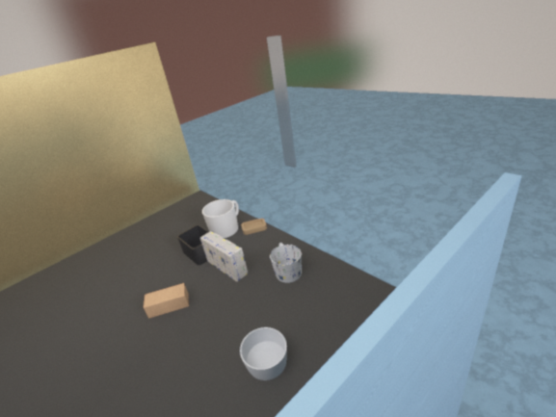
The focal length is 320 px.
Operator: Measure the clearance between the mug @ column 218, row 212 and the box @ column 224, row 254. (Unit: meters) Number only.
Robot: 0.072
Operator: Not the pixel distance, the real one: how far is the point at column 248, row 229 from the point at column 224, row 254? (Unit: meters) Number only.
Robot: 0.199
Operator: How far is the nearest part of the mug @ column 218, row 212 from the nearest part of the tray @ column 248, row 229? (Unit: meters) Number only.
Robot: 0.014
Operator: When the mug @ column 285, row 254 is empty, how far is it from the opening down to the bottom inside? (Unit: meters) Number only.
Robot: 0.055
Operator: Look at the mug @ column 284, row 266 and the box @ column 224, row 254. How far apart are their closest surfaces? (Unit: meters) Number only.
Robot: 0.069
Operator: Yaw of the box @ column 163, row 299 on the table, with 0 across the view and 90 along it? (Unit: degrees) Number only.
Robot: 16
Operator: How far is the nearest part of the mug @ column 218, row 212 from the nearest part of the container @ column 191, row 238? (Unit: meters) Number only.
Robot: 0.025
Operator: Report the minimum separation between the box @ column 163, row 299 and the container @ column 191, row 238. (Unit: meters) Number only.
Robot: 0.105
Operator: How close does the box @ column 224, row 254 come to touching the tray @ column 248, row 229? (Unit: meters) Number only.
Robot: 0.109
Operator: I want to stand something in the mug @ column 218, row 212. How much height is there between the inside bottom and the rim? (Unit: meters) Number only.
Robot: 0.075
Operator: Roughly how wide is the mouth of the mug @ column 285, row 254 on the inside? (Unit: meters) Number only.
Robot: 0.073
